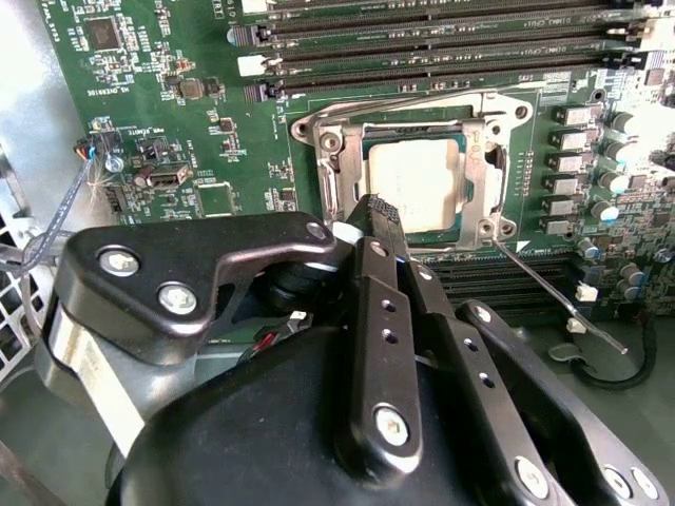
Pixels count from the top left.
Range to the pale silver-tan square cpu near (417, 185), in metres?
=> The depth is 0.184 m.
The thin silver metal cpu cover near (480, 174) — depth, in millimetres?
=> 173 mm.
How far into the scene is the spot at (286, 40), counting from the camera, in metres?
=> The spot at (286, 40) sits about 0.159 m away.
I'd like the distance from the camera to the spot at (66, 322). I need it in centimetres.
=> Its depth is about 7.3 cm.
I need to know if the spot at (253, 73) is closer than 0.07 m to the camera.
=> no
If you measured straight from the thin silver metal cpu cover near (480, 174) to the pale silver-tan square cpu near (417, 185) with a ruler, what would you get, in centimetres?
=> Looks like 2.7 cm.
